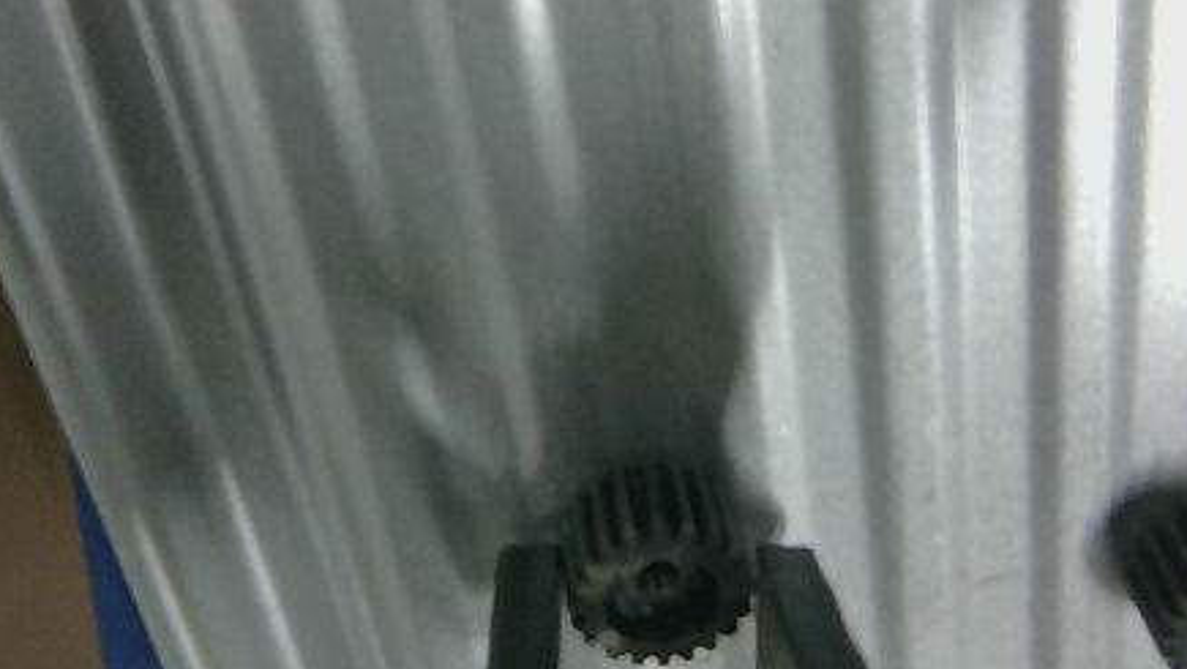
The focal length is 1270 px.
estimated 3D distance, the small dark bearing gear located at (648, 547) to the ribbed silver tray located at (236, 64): 0.068 m
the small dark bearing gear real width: 0.021 m
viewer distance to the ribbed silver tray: 0.126 m
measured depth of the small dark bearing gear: 0.140 m
